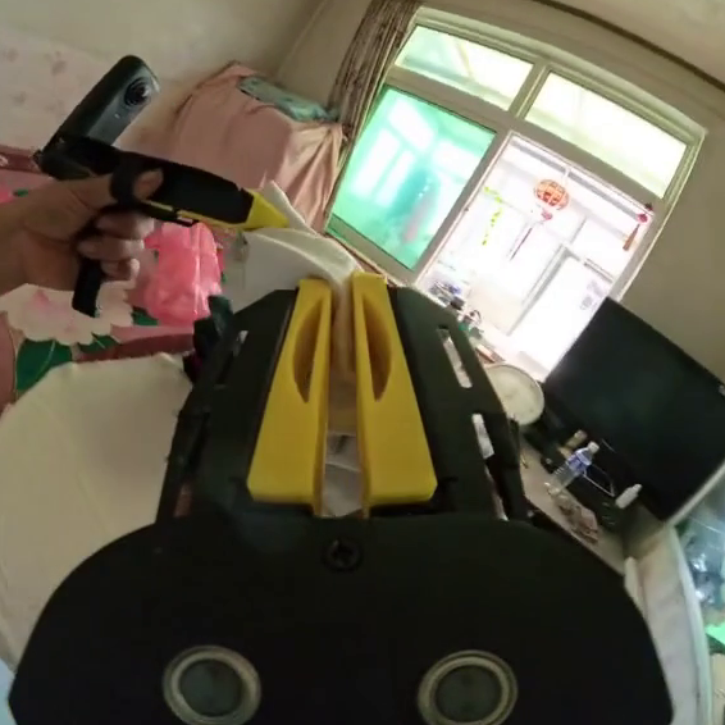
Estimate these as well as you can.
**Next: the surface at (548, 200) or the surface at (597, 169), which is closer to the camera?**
The surface at (597, 169).

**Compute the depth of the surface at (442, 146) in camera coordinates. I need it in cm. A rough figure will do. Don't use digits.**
One hundred eighty-five centimetres.

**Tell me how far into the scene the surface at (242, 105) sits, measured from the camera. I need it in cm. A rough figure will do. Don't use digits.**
One hundred sixty-nine centimetres.

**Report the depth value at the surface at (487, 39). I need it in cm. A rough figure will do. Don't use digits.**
One hundred forty-six centimetres.

